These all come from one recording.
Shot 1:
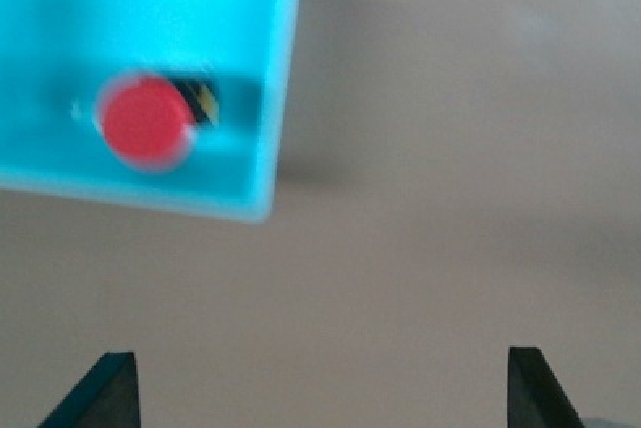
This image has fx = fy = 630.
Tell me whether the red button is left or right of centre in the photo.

left

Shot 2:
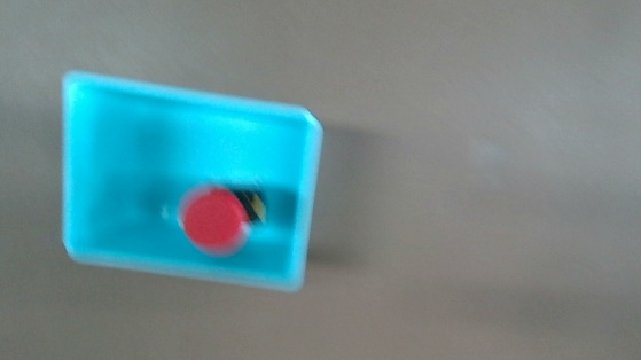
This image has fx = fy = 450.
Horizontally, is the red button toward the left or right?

left

